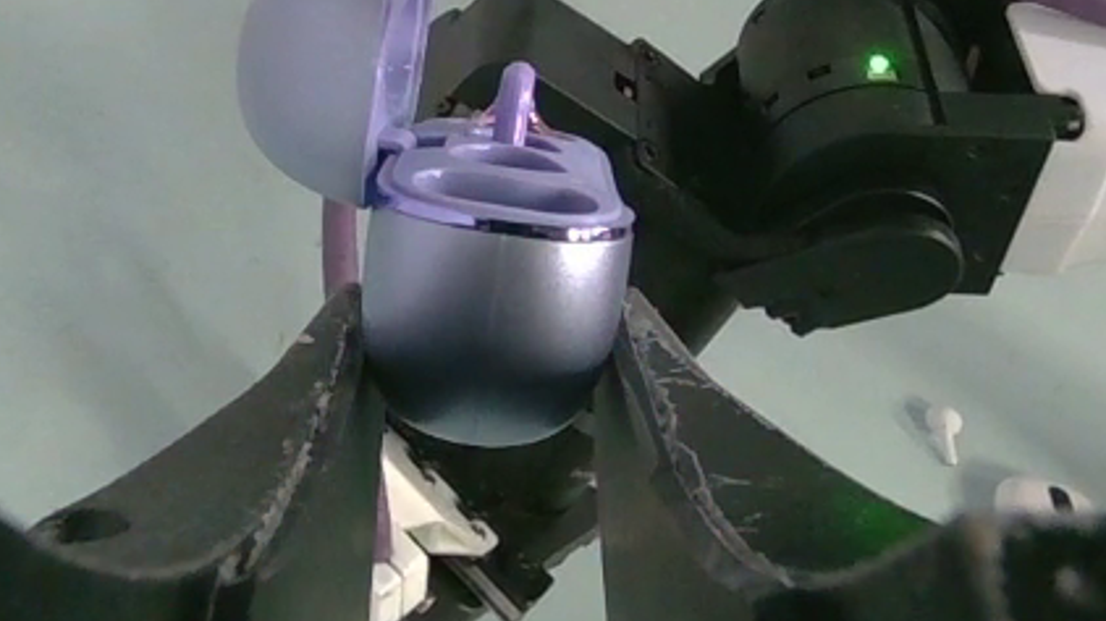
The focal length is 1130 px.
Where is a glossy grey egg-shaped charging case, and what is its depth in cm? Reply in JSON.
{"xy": [499, 234], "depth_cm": 10.5}
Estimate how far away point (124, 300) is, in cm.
48.4
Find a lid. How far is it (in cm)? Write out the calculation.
Pixel: (328, 64)
Opposite edges: (240, 55), (419, 81)
Size in pixels = √((419 − 240)² + (81 − 55)²) = 181 px
Physical size ≈ 1.9 cm
Distance = focal length × physical size / size in pixels = 1130 × 1.9 / 181 = 11.9 cm
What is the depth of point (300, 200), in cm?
55.2
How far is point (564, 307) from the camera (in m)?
0.109
